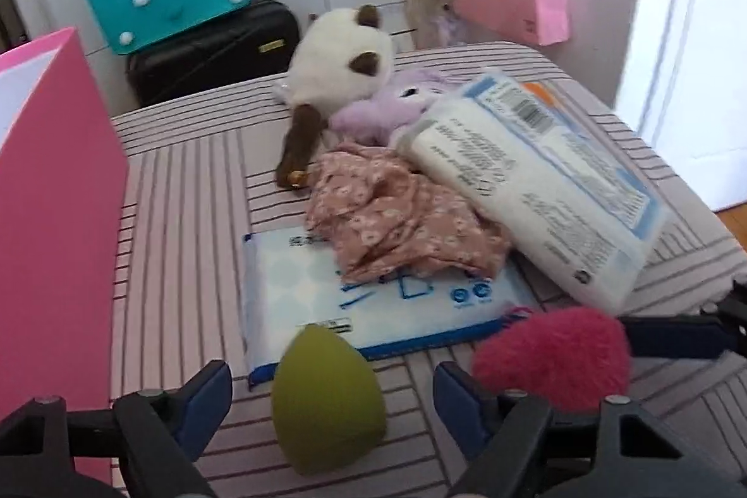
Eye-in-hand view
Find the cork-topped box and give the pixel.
I don't see any cork-topped box in this image.
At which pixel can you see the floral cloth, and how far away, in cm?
389,212, 19.2 cm
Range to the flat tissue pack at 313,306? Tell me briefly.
Around 20.1 cm.
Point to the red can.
I don't see a red can.
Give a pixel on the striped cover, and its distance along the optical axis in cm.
174,224, 26.5 cm
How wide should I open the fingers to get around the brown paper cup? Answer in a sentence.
I'd need a view that shows the brown paper cup, and this one doesn't.
